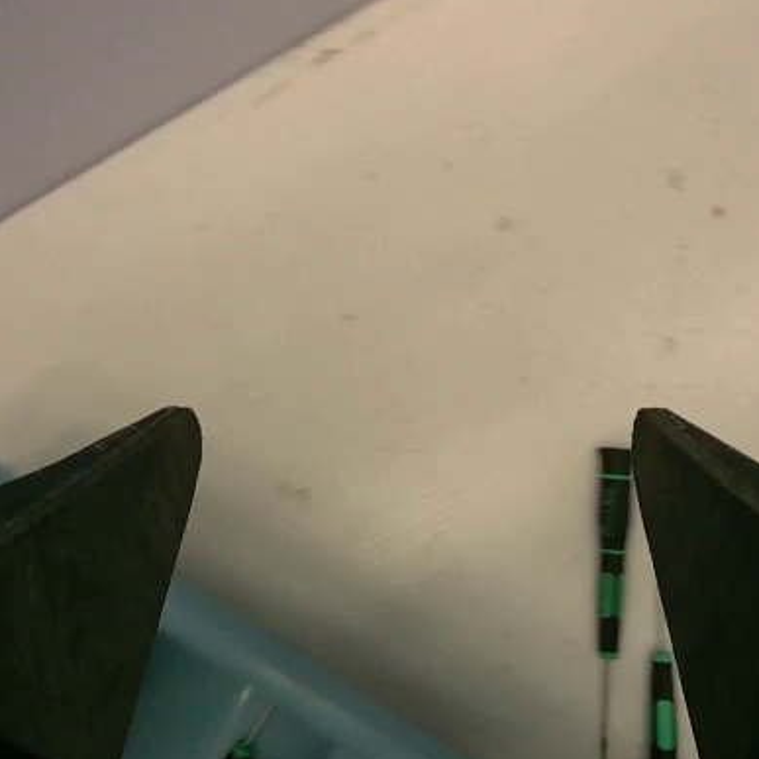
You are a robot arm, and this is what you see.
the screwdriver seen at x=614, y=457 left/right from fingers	85 millimetres right
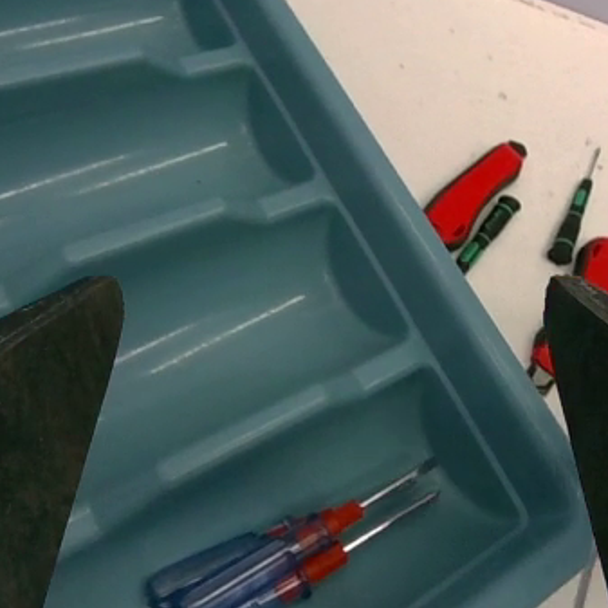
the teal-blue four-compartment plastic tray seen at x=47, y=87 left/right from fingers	175 millimetres left
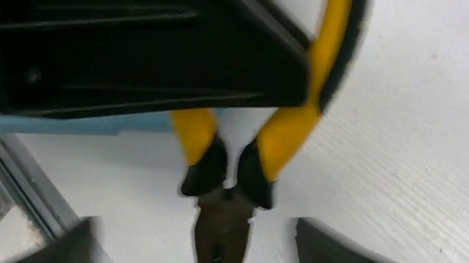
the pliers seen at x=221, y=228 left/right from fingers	11 millimetres right
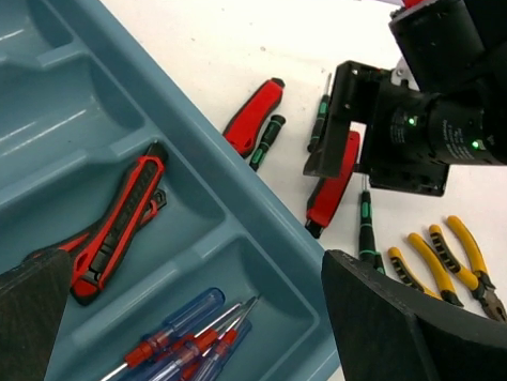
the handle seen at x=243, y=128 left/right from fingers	42 millimetres right
